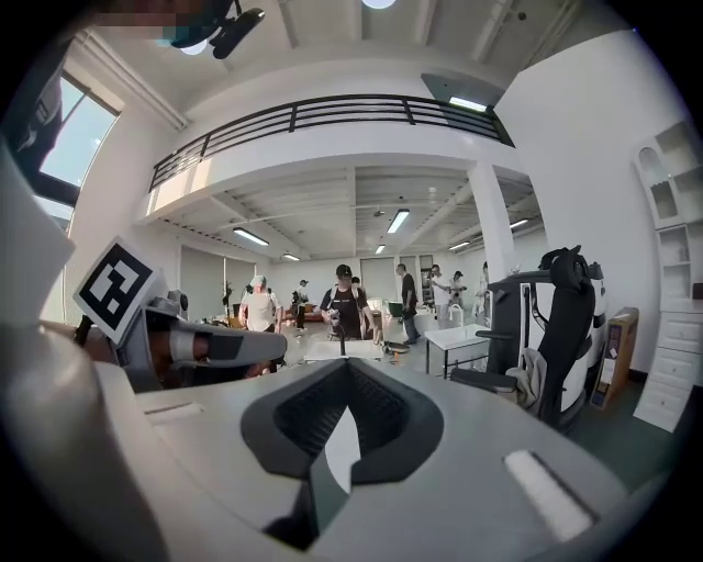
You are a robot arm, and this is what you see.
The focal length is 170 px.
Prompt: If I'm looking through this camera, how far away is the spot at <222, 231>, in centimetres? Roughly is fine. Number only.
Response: 338

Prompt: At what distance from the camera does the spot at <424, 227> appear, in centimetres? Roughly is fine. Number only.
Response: 401

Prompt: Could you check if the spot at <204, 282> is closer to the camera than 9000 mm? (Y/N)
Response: Y

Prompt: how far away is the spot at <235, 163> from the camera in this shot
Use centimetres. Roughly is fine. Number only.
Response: 143

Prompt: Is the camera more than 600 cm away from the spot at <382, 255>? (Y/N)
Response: N

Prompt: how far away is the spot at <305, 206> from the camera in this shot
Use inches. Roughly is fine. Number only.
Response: 113

